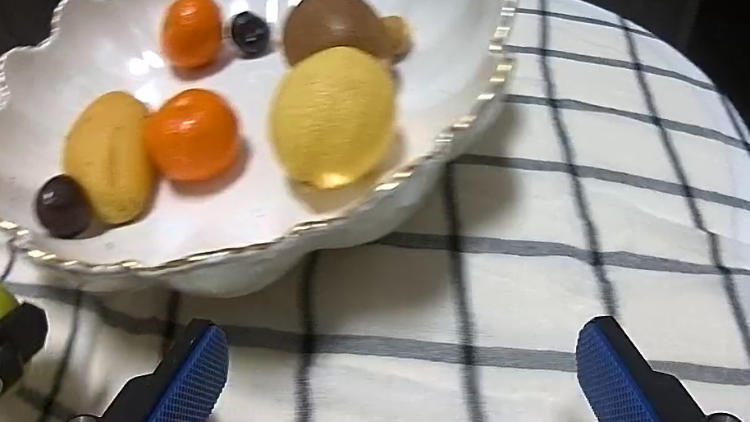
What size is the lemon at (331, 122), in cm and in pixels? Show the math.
True span ≈ 5.9 cm
Edge pixels: (331, 48), (331, 188)
Span in pixels = 188 - 48 = 140 px
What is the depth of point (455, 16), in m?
0.26
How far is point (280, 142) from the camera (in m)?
0.20
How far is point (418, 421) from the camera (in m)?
0.16
